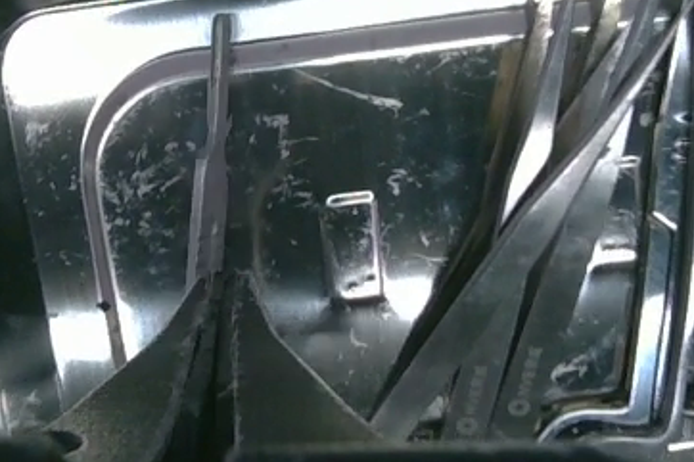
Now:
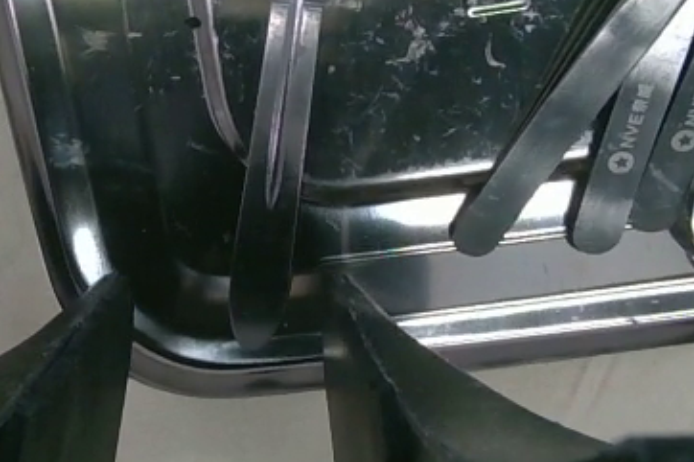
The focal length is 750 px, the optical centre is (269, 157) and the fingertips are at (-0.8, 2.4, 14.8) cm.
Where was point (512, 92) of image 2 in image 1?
[373, 367]
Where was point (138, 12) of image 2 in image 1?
[56, 297]
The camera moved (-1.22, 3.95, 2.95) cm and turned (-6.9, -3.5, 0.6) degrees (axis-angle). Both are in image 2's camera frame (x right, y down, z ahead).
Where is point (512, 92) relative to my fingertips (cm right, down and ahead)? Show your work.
Same point in image 1: (373, 367)
Lens distortion: small
Corrected for the turn = (373, 367) rotated by (6.9, 3.5, -0.6) degrees = (419, 273)
Disparity in y = 273 - 92 = 181 px
Pixels from centre = 273 - 157 = 116 px
Depth = (focal length · move down - pixels from centre · move ahead) / disparity = (750 · 3.95 - 116 · 2.95) / 181 = (2962.5 - 342.2) / 181 = 2620.3 / 181 = 14.5 cm
Right of the camera = (x - centre x) · depth / focal length = (512 - 269) · 14.5 / 750 = 4.7 cm
Down from the camera = (y - centre y) · depth / focal length = (92 - 157) · 14.5 / 750 = -1.3 cm
From the fingertips = (right, down, depth) - fingertips = (4.7, -1.3, 14.5) - (-0.8, 2.4, 14.8) = (5.5, -3.7, -0.3) cm
Between the fingers? no
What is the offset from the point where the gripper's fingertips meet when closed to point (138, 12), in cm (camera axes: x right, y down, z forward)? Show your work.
Same point in image 1: (56, 297)
Lens distortion: small
Corrected for the turn = (56, 297) rotated by (6.9, 3.5, -0.6) degrees = (109, 206)
Disparity in y = 206 - 12 = 194 px
Pixels from centre = 206 - 157 = 49 px
Depth = (focal length · move down - pixels from centre · move ahead) / disparity = (750 · 3.95 - 49 · 2.95) / 194 = (2962.5 - 144.55) / 194 = 2817.95 / 194 = 14.5 cm
Right of the camera = (x - centre x) · depth / focal length = (138 - 269) · 14.5 / 750 = -2.5 cm
Down from the camera = (y - centre y) · depth / focal length = (12 - 157) · 14.5 / 750 = -2.8 cm
From the fingertips = (right, down, depth) - fingertips = (-2.5, -2.8, 14.5) - (-0.8, 2.4, 14.8) = (-1.7, -5.2, -0.3) cm
Between the fingers? no
